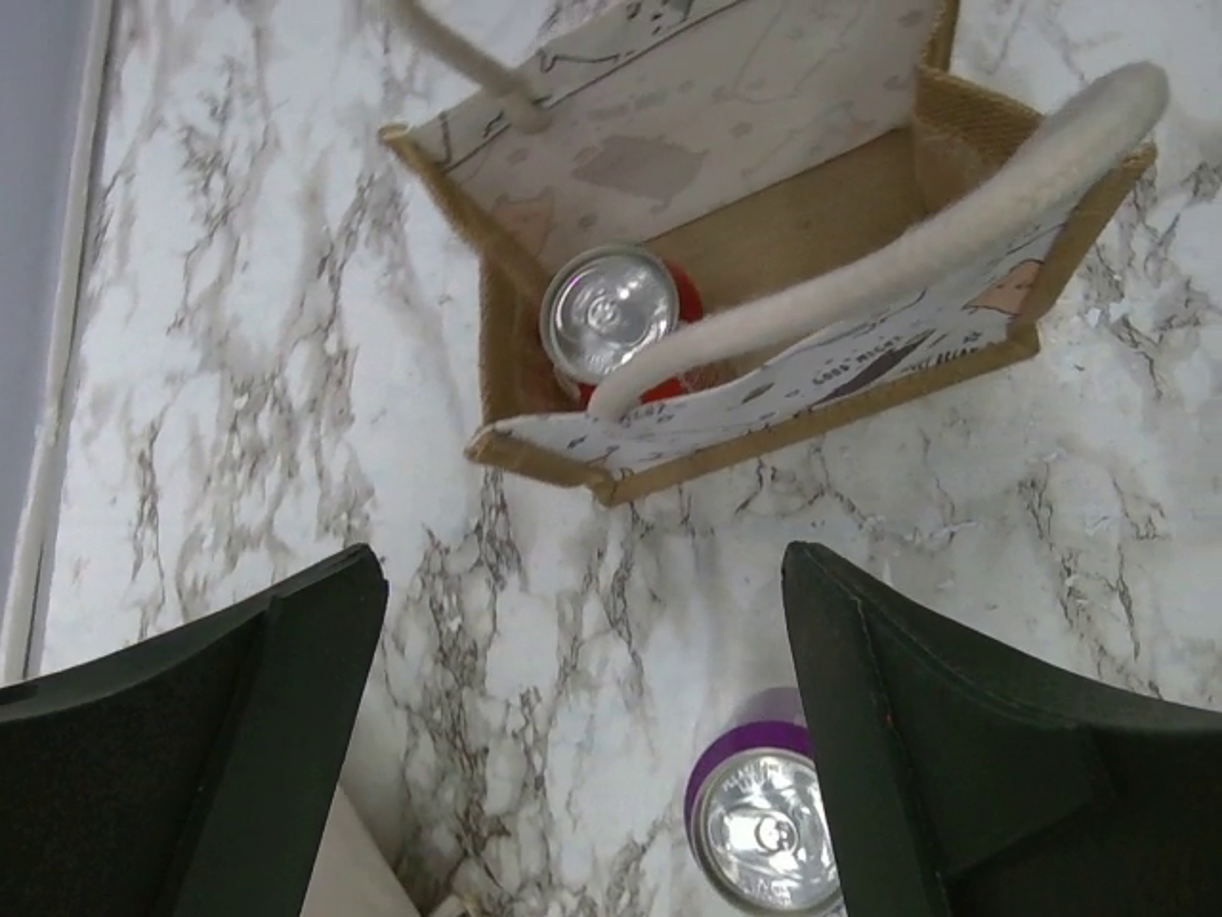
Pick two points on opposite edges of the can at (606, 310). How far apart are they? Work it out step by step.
Real size ≈ 5.7 cm
Edge pixels: (548, 355), (671, 262)
Apparent size = √((671 - 548)² + (355 - 262)²) = 154 px
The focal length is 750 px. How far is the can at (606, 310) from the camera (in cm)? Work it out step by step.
Distance = focal length × real size / apparent size = 750 × 5.7 / 154 = 27.8 cm
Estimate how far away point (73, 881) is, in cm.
6.7
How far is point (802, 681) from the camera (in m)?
0.14
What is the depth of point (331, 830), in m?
0.31
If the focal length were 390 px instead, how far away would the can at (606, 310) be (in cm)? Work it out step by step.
Distance = focal length × real size / apparent size = 390 × 5.7 / 154 = 14.4 cm
